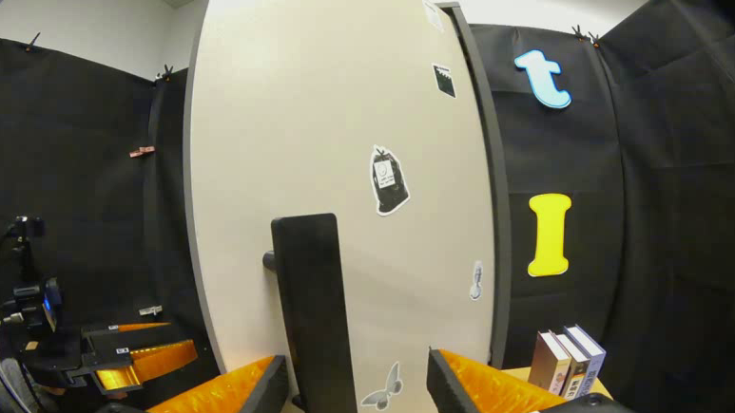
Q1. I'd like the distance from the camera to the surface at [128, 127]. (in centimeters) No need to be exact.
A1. about 89 cm

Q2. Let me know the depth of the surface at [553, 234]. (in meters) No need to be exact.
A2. about 0.83 m

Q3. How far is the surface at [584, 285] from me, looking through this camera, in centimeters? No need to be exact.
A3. about 80 cm

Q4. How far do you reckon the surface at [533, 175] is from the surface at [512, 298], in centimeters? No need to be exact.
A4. about 44 cm

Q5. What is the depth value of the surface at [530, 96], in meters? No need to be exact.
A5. about 0.83 m

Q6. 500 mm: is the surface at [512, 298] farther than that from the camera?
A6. yes

